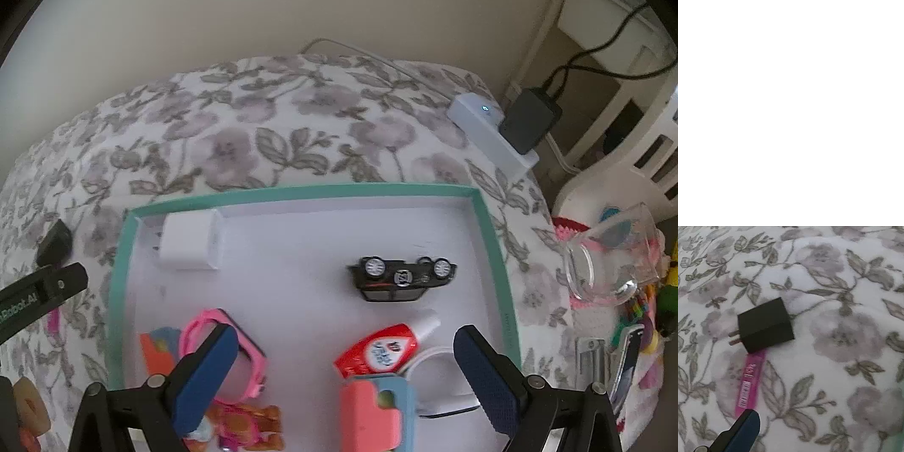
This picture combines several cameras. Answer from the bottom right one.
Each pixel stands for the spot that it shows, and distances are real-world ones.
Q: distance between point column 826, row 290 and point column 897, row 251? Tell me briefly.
12.3 cm or so.
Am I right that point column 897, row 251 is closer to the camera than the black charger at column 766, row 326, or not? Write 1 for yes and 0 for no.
0
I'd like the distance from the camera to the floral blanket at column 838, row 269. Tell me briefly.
Around 21.7 cm.
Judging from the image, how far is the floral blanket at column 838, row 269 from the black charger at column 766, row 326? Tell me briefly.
~11.8 cm
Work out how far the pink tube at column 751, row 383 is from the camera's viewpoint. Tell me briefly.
Close to 17.9 cm.
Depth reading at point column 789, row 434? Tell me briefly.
Estimated at 15.9 cm.
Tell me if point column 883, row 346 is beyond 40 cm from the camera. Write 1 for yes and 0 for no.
0
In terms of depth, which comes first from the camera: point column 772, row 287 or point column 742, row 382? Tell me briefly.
point column 742, row 382
